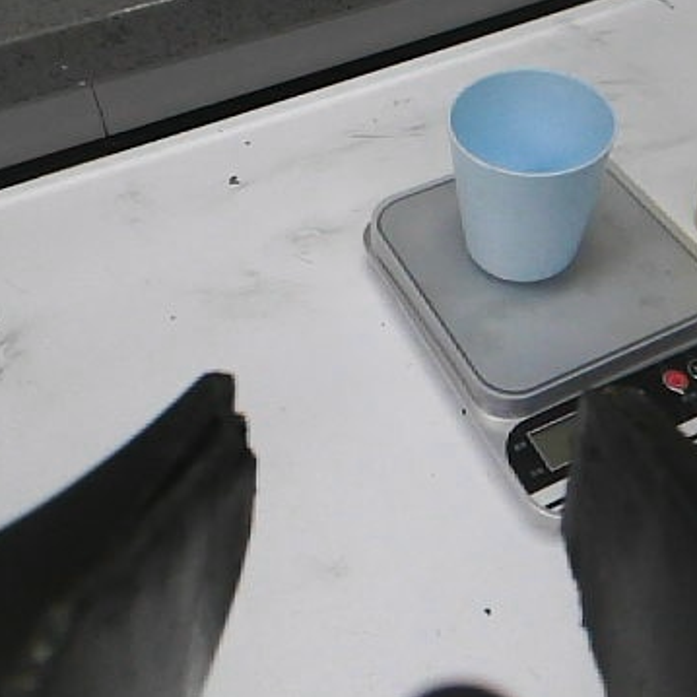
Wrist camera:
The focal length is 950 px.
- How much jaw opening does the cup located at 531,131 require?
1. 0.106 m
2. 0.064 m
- 2. 0.064 m
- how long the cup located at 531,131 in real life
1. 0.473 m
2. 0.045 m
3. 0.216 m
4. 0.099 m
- 4. 0.099 m
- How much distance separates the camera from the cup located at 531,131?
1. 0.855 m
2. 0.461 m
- 2. 0.461 m
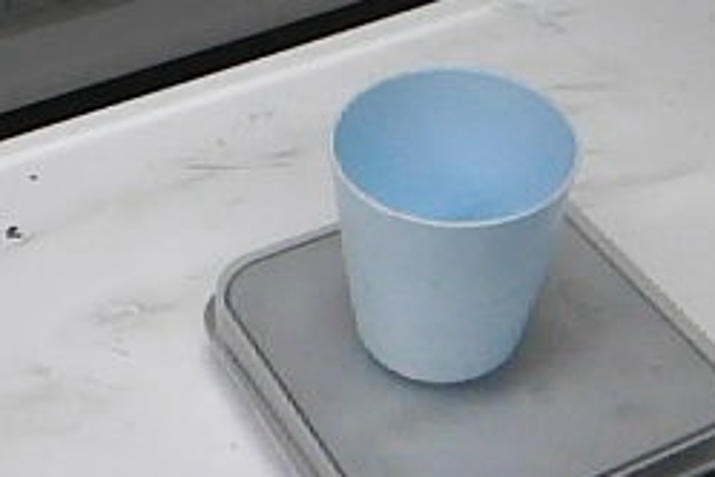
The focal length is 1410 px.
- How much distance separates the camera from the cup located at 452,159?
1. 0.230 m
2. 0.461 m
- 2. 0.461 m
